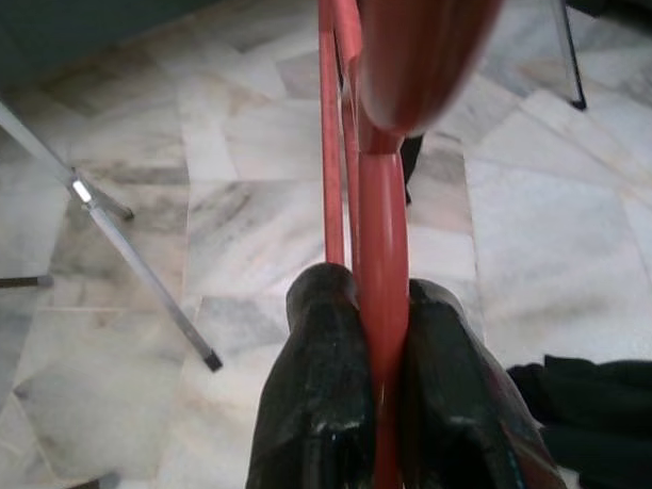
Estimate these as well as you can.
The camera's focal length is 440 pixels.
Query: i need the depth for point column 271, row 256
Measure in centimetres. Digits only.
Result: 92.5
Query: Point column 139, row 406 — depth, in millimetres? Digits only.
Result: 771
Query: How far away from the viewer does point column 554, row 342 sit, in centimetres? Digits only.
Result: 77.9
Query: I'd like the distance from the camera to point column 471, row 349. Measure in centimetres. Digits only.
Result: 6.4
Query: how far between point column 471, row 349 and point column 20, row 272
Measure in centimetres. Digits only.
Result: 112.6
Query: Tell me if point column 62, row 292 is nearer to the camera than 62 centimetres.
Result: no
